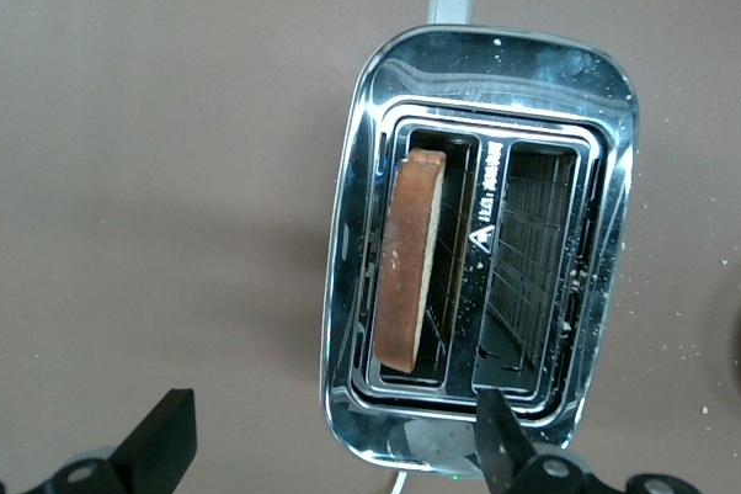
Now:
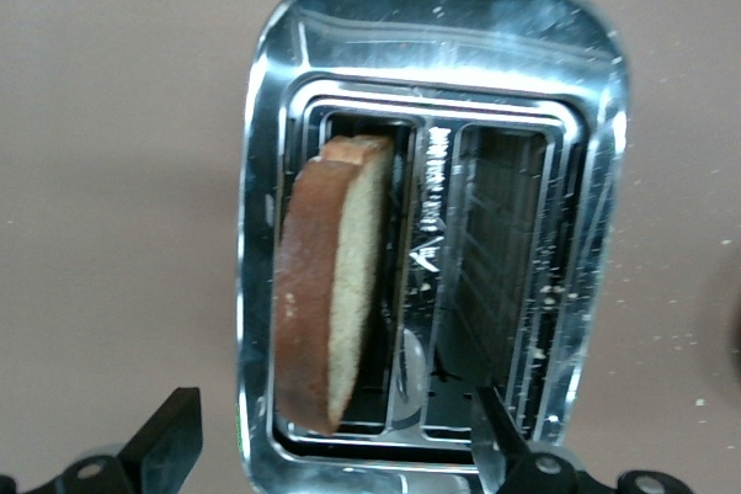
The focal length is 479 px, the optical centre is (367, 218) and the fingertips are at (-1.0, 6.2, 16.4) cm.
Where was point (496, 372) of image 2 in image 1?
[528, 350]
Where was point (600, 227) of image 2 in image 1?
[616, 222]
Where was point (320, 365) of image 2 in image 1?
[414, 305]
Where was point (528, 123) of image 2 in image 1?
[561, 142]
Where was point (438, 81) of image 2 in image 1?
[495, 108]
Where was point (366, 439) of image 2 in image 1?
[427, 391]
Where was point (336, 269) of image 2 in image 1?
[428, 236]
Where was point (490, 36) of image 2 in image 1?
[535, 77]
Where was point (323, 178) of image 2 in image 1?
[418, 171]
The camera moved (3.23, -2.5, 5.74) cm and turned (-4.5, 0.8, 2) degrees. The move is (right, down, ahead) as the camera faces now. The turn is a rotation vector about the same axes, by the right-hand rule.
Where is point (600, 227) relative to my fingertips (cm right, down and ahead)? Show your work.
Same point in image 1: (616, 222)
Lens distortion: small
With the camera's turn undone = (616, 222) rotated by (4.5, -0.8, -2) degrees = (608, 176)
Shift in y = 176 - 227 = -51 px
Pixels from centre = 176 - 218 = -42 px
Depth = (focal length * move down - pixels from centre * move ahead) / shift = (479 * (-2.5) - (-42) * 5.74) / (-51) = (-1197.5 - (-241.08)) / (-51) = -956.42 / (-51) = 18.8 cm
Right of the camera = (x - centre x) * depth / focal length = (600 - 367) * 18.8 / 479 = 9.1 cm
Down from the camera = (y - centre y) * depth / focal length = (227 - 218) * 18.8 / 479 = 0.4 cm
From the fingertips = (right, down, depth) - fingertips = (9.1, 0.4, 18.8) - (-1.0, 6.2, 16.4) = (10.1, -5.8, 2.4) cm
Is that point where the fingertips would close? no
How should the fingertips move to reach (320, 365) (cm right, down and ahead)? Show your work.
Same point in image 1: (414, 305)
Lens distortion: small
With the camera's turn undone = (414, 305) rotated by (4.5, -0.8, -2) degrees = (409, 265)
Shift in y = 265 - 365 = -100 px
Pixels from centre = 265 - 218 = 47 px
Depth = (focal length * move down - pixels from centre * move ahead) / shift = (479 * (-2.5) - 47 * 5.74) / (-100) = (-1197.5 - 269.78) / (-100) = -1467.28 / (-100) = 14.7 cm
Right of the camera = (x - centre x) * depth / focal length = (320 - 367) * 14.7 / 479 = -1.4 cm
Down from the camera = (y - centre y) * depth / focal length = (365 - 218) * 14.7 / 479 = 4.5 cm
From the fingertips = (right, down, depth) - fingertips = (-1.4, 4.5, 14.7) - (-1.0, 6.2, 16.4) = (-0.4, -1.7, -1.7) cm
Is that point where the fingertips would close? no
